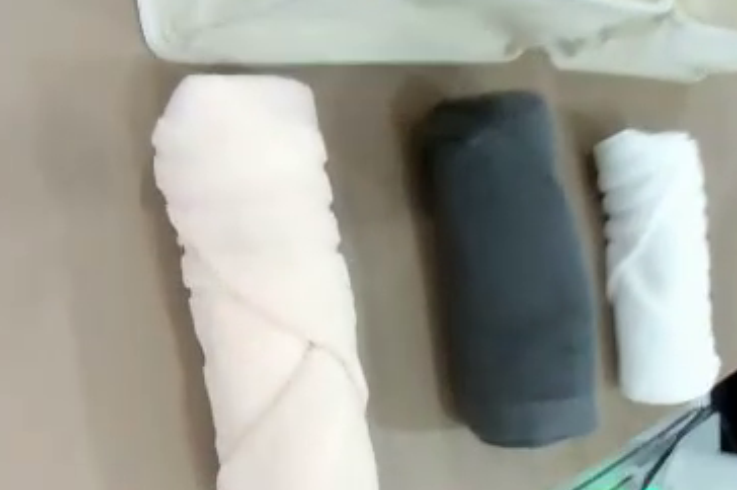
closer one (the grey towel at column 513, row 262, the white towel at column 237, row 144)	The white towel.
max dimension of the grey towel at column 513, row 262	7.8 inches.
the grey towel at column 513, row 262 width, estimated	3.3 inches.
